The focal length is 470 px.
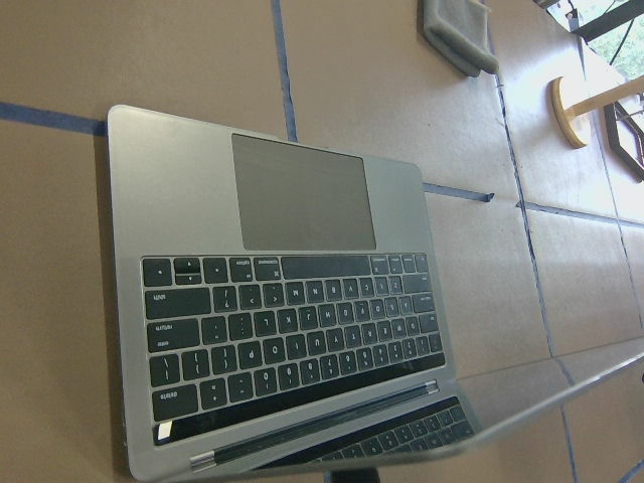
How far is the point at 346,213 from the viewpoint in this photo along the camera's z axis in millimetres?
393

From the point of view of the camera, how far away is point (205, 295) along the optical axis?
292mm

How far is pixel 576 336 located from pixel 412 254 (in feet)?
1.229

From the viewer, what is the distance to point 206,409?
27.7 centimetres

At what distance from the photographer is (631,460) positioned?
0.707m

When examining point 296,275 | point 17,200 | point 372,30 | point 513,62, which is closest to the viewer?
point 17,200

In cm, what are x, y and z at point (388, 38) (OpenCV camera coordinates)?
(7.2, -22.3, 50.8)

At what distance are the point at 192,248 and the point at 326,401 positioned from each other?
14.6cm

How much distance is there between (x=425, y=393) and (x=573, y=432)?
320 millimetres

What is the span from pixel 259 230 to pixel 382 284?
0.130 meters

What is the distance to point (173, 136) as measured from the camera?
0.301 meters

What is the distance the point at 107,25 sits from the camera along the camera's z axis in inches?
11.63

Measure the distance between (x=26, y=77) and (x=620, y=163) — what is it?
1.102 m

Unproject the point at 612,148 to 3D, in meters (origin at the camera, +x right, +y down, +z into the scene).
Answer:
(0.613, -0.203, 0.988)

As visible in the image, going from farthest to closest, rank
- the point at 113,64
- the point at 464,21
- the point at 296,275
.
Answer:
the point at 464,21
the point at 296,275
the point at 113,64

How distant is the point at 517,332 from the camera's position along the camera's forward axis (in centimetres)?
55.9

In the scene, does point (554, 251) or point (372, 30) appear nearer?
point (372, 30)

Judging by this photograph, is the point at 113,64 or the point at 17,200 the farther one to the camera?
the point at 113,64

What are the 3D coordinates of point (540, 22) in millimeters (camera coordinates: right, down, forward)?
(401, -407, 856)

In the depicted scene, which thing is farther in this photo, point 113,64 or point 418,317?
point 418,317

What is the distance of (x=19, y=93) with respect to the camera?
0.254 m

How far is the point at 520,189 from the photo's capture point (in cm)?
64.7
